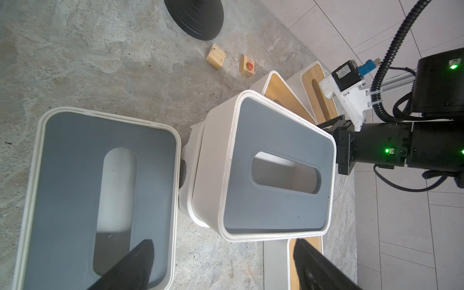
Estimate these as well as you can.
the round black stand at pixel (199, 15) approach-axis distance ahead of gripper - 29.0cm.
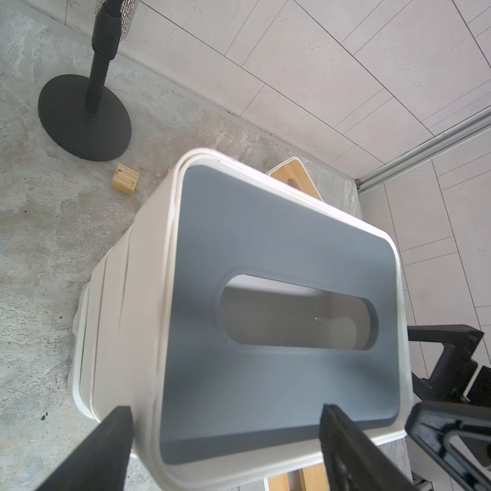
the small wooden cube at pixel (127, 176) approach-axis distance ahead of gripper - 31.5cm.
